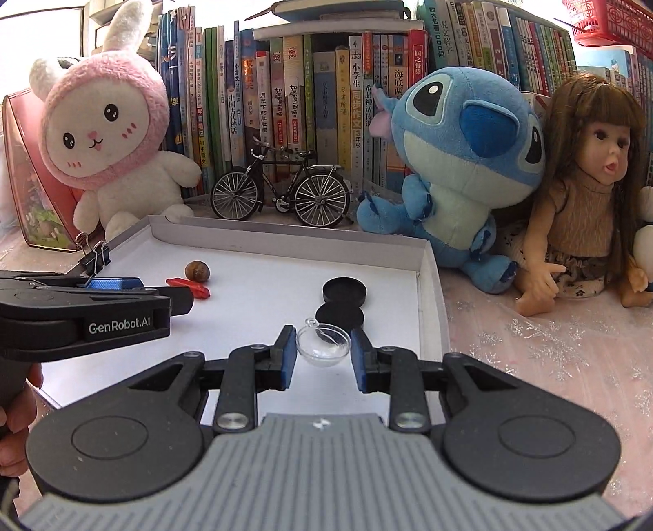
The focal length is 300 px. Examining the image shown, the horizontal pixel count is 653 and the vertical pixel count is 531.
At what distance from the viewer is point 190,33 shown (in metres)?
0.283

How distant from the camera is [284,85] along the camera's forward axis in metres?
0.337

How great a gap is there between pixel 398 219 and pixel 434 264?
0.182 ft

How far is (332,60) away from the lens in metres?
0.324

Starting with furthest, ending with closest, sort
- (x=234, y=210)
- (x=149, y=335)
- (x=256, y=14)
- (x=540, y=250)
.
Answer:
(x=234, y=210) → (x=256, y=14) → (x=540, y=250) → (x=149, y=335)

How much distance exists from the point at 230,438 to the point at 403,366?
0.175ft

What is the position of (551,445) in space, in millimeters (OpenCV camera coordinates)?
(45, 36, 38)

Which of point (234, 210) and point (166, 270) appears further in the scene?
point (234, 210)

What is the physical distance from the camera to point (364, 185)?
357mm

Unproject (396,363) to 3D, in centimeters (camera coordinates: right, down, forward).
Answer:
(2.2, 3.1, 8.6)

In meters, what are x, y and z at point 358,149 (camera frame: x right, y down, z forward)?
(0.045, -0.140, 0.369)

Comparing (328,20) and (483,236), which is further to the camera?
(328,20)

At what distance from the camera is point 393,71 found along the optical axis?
0.988ft

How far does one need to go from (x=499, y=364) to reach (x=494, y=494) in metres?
0.169

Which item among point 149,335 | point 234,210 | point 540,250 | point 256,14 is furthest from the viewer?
point 234,210

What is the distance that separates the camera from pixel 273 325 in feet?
0.683

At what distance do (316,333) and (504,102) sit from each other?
223 millimetres

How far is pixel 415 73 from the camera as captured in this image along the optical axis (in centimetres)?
26.8

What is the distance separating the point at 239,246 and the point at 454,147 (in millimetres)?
213

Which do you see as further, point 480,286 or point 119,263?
point 119,263

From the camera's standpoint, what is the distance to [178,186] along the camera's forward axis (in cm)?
34.0

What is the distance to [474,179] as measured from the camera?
0.212 meters

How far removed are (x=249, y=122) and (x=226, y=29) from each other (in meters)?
0.138
